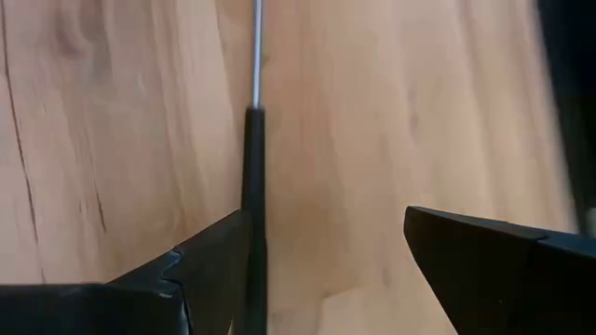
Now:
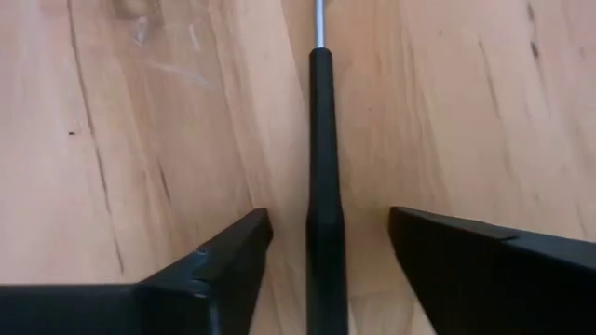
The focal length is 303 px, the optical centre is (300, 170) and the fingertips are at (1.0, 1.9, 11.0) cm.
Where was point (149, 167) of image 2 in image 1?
[86, 200]
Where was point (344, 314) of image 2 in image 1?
[264, 327]
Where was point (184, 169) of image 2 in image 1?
[123, 203]
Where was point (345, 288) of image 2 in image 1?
[266, 306]
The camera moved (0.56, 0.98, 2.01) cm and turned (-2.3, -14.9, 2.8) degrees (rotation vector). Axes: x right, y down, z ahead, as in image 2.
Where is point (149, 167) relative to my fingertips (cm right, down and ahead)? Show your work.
In image 1: (86, 200)
Lens distortion: small
Corrected for the turn = (86, 200) rotated by (2.3, 14.9, -2.8) degrees = (189, 192)
Disparity in x = 189 - 149 = 40 px
Pixels from centre = 189 - 300 = -111 px
Depth = (focal length * move right - pixels from centre * move ahead) / disparity = (303 * 0.56 - (-111) * 2.01) / 40 = (169.68 - (-223.11)) / 40 = 392.79 / 40 = 9.8 cm
Right of the camera = (x - centre x) * depth / focal length = (149 - 300) * 9.8 / 303 = -4.9 cm
Down from the camera = (y - centre y) * depth / focal length = (167 - 170) * 9.8 / 303 = -0.1 cm
Offset = (right, down, depth) - fingertips = (-4.9, -0.1, 9.8) - (1.0, 1.9, 11.0) = (-5.9, -2.0, -1.2) cm
Between the fingers? no
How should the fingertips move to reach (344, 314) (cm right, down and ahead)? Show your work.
In image 1: (264, 327)
Lens distortion: small
Corrected for the turn = (264, 327) rotated by (2.3, 14.9, -2.8) degrees = (351, 312)
Disparity in x = 351 - 344 = 7 px, too small to triangulate
Estimated depth ≈ 9.5 cm
Right of the camera = (x - centre x) * depth / focal length = (344 - 300) * 9.5 / 303 = 1.4 cm
Down from the camera = (y - centre y) * depth / focal length = (314 - 170) * 9.5 / 303 = 4.5 cm
Offset = (right, down, depth) - fingertips = (1.4, 4.5, 9.5) - (1.0, 1.9, 11.0) = (0.4, 2.6, -1.5) cm
Between the fingers? no
